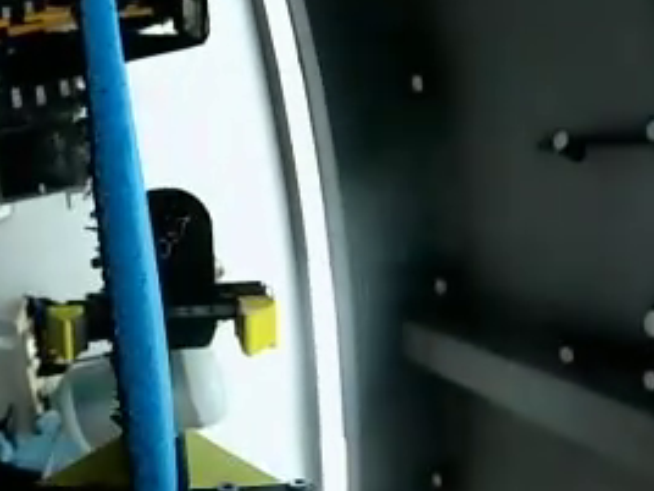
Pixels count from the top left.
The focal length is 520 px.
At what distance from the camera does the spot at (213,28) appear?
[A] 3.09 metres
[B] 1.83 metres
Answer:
A
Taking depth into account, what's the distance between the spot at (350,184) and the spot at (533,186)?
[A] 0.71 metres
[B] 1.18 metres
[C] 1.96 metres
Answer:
B
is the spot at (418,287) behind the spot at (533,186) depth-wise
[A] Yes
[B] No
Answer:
A
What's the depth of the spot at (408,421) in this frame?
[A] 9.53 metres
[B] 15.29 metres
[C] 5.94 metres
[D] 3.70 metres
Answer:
D
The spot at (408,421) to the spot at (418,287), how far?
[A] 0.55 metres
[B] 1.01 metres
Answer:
B
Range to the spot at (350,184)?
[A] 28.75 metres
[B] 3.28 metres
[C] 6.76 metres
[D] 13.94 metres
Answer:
B
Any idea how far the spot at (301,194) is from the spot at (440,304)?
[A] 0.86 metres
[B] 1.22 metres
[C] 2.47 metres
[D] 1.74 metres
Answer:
B
